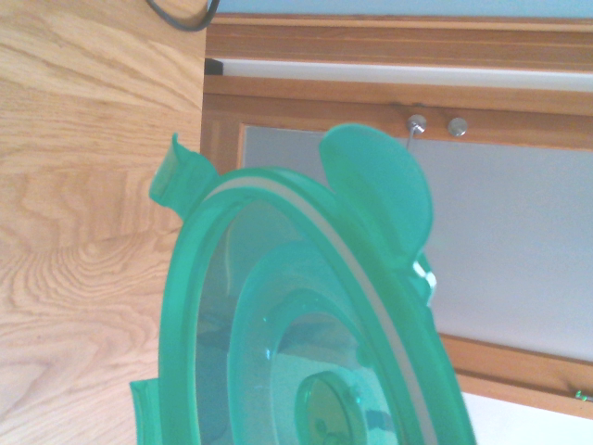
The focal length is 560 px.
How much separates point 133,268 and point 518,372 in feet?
6.684

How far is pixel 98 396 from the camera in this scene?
0.481m

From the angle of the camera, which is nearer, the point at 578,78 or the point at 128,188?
the point at 128,188

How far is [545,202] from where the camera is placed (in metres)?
1.853

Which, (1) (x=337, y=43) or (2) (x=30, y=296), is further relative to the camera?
(1) (x=337, y=43)

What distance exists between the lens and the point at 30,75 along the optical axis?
35.8 cm

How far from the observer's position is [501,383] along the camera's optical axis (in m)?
2.207

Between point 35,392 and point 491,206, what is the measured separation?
5.927ft

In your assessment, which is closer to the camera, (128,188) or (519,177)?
(128,188)

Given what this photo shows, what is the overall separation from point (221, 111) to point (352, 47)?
841 mm

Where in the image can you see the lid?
(278, 324)

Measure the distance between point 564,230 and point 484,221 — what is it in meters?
0.269

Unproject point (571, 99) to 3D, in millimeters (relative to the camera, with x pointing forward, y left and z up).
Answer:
(1752, -843, 364)

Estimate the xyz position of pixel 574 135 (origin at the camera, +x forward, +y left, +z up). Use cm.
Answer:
(175.8, -85.5, 25.3)

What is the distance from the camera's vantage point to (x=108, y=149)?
44.0 centimetres

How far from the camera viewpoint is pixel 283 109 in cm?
243.1

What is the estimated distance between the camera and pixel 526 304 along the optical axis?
200.1cm

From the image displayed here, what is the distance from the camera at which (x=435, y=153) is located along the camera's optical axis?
6.908ft
